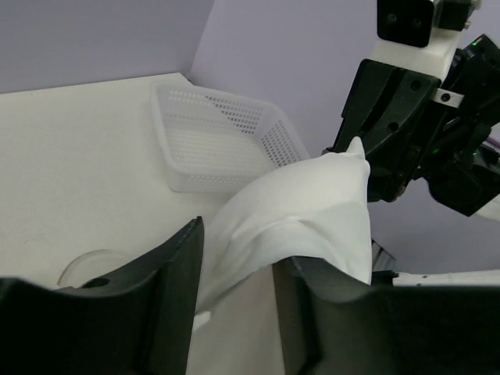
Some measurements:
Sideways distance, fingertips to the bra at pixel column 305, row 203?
1.3 in right
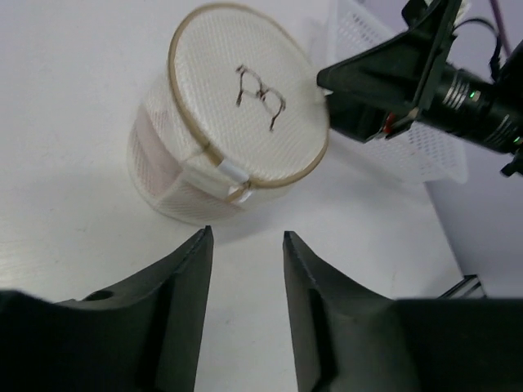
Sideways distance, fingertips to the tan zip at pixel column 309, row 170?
1.9 in right
